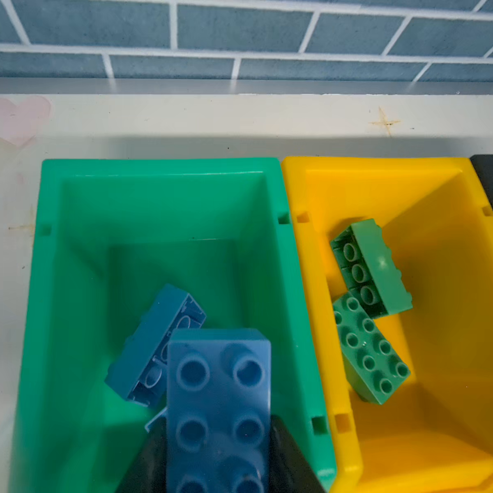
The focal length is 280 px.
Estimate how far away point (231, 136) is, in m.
0.249
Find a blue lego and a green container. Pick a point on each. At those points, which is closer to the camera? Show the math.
Blue lego: pixel (220, 360), depth ≈ 7.8 cm
Green container: pixel (140, 224), depth ≈ 17.9 cm
Compare the depths: 7.8 < 17.9
Closer to the camera: blue lego
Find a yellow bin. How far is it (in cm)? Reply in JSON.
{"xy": [480, 415], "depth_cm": 16.1}
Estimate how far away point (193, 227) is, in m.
0.189
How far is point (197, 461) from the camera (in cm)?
7.7
